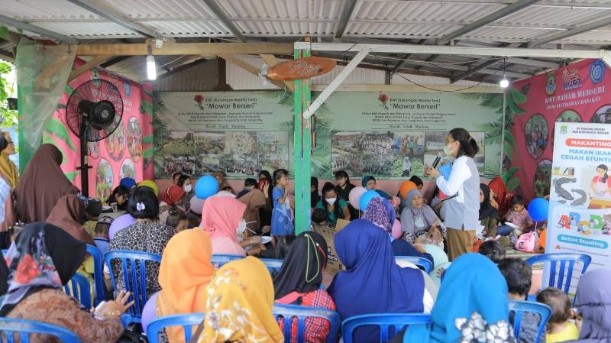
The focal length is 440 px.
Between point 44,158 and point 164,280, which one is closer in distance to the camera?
point 164,280

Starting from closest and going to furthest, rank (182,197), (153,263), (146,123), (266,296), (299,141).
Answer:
1. (266,296)
2. (153,263)
3. (299,141)
4. (182,197)
5. (146,123)

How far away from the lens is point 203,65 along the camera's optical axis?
805 centimetres

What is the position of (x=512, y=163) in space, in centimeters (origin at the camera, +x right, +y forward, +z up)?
(370, 785, 15)

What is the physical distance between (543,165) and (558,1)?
4226 mm

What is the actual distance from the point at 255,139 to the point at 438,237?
423 cm

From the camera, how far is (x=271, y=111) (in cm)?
803

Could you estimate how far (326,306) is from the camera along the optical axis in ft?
6.81

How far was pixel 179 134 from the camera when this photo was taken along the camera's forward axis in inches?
318

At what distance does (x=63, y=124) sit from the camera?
206 inches

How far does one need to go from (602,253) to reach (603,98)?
287 cm

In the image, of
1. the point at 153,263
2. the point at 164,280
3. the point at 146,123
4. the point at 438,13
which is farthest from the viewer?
the point at 146,123

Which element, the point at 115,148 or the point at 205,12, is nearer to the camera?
the point at 205,12

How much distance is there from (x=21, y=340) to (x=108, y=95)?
3727 millimetres

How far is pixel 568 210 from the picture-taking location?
3.74 m

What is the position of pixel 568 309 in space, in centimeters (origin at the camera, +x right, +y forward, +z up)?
(128, 213, -67)

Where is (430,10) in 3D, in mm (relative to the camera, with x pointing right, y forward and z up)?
(1005, 3531, 1297)

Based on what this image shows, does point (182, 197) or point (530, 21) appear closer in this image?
point (530, 21)

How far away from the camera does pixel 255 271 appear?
163 centimetres

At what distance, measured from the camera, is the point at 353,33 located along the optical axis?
422 cm

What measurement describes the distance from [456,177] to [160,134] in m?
6.09

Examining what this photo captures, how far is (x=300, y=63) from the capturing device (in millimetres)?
4188

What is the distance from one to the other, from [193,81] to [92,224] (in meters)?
4.61
